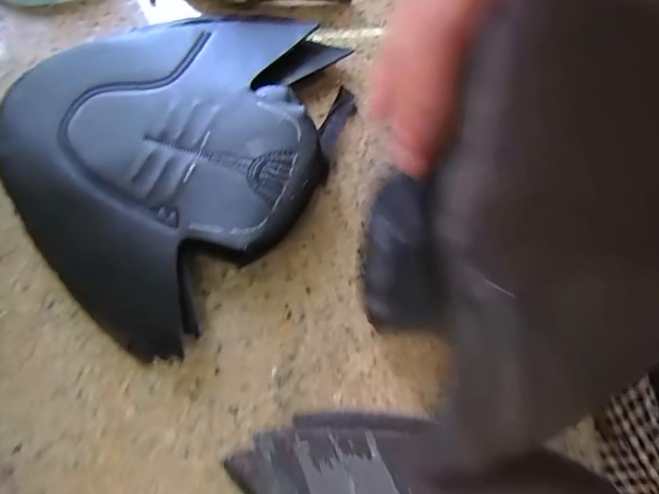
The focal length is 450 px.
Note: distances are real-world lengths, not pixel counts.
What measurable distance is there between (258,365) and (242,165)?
4.13 inches

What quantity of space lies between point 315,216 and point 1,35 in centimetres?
24.7

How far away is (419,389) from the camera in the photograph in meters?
0.227

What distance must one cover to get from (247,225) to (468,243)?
0.349 ft

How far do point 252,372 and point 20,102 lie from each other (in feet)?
0.660

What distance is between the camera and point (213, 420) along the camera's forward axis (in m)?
0.223

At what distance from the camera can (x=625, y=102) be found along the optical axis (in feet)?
0.569

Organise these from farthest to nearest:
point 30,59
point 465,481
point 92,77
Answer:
point 30,59 > point 92,77 > point 465,481

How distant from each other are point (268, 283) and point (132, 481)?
0.117 metres

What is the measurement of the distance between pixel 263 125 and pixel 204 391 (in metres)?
0.143

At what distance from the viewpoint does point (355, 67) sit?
287 mm

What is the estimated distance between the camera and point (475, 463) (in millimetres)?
192

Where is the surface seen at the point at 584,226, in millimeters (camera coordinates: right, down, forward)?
(97, -8, 176)

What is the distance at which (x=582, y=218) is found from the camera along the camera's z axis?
6.94 inches

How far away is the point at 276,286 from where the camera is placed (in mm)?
244

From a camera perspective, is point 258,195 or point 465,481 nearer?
point 465,481

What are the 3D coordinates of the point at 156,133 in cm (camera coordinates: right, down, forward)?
(-9.7, -6.3, 25.3)

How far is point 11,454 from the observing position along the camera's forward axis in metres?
0.219

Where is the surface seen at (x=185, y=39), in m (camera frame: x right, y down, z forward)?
(-0.087, -0.125, 0.275)

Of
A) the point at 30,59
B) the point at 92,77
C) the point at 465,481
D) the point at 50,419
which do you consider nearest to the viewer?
the point at 465,481

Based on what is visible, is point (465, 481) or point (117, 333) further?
point (117, 333)

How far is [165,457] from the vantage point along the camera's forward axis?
0.218 meters

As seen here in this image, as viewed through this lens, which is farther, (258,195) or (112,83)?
(112,83)
